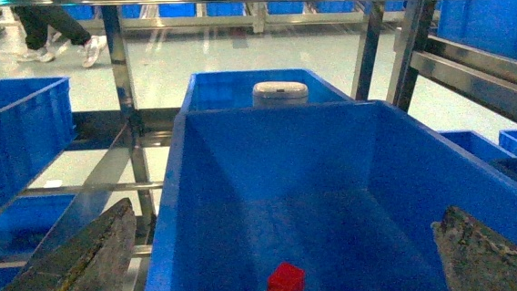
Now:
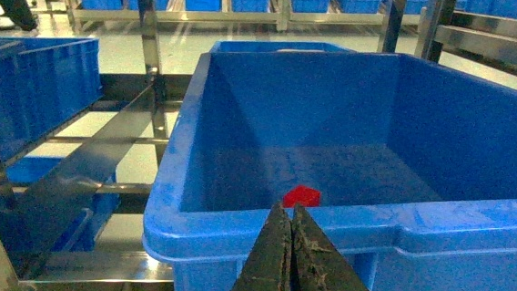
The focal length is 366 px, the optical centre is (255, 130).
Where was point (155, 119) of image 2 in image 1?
[133, 158]
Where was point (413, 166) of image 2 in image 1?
[396, 219]
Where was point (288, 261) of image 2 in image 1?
on the gripper
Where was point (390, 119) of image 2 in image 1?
[370, 166]
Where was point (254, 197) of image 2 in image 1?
[238, 271]
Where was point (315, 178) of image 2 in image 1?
[299, 240]
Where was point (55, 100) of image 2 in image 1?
[26, 155]
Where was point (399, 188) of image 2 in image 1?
[382, 248]
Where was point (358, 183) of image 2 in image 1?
[342, 245]
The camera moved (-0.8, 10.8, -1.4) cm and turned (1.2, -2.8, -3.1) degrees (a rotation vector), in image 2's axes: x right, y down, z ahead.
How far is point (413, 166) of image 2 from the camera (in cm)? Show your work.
Match in image 1: (396, 219)
Lens distortion: small
Without the rotation = (396, 219) rotated by (-1.2, 2.8, 3.1) degrees = (412, 237)
Disparity in y = 237 - 166 = 71 px
Pixels from centre = 237 - 130 = 107 px
Depth = (focal length × move down - pixels from centre × move ahead) / disparity = (366 × 10.8 - 107 × (-1.4)) / 71 = (3952.8 - (-149.8)) / 71 = 4102.6 / 71 = 57.8 cm
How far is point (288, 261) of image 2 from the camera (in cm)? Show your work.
Match in image 1: it moves with the camera, so can't triangulate
Depth ≈ 8.5 cm
